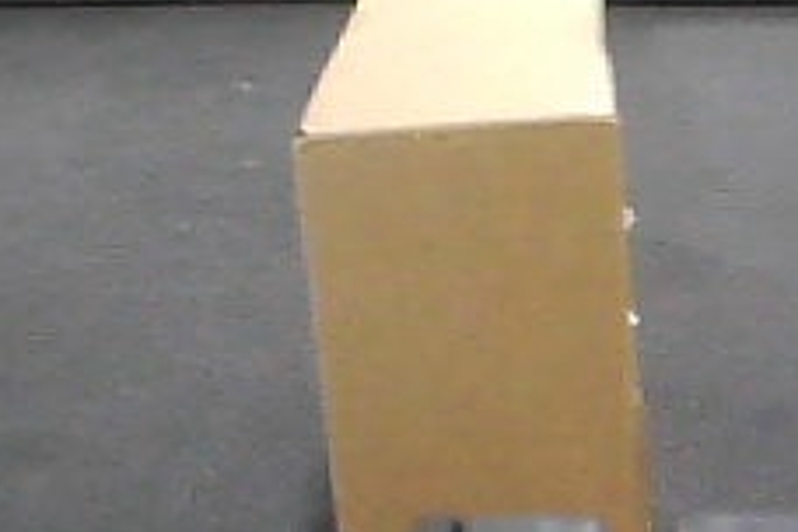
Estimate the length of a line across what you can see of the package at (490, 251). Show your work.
Real size ≈ 5.3 cm
Edges: (311, 265), (628, 242)
Size in pixels = √((628 − 311)² + (265 − 242)²) = 318 px
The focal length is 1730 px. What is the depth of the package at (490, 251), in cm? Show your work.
Depth = focal length × real size ÷ size in pixels = 1730 × 5.3 ÷ 318 = 28.8 cm
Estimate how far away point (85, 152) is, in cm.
73.6
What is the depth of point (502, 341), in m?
0.293
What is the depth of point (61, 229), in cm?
64.7
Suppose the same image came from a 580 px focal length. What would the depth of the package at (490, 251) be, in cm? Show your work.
Depth = focal length × real size ÷ size in pixels = 580 × 5.3 ÷ 318 = 9.7 cm
